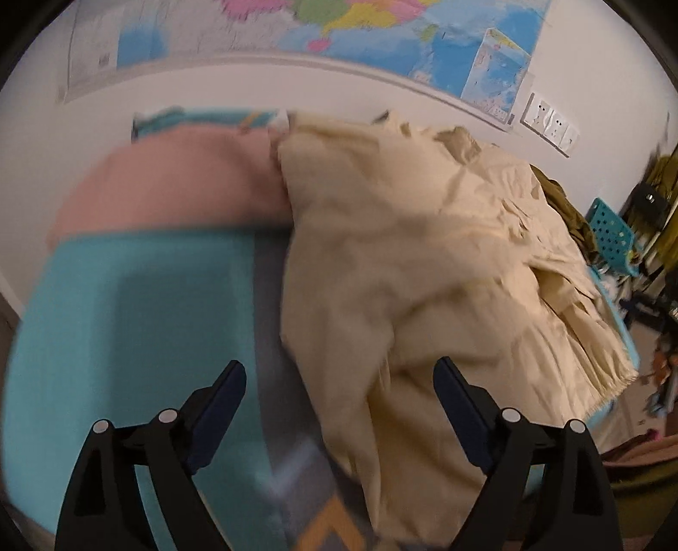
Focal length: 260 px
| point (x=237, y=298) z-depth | 6.8 inches |
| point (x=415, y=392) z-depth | 5.0 inches |
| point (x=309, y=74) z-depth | 13.2 inches |
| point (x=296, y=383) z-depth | 5.7 inches |
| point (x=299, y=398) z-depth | 5.5 inches |
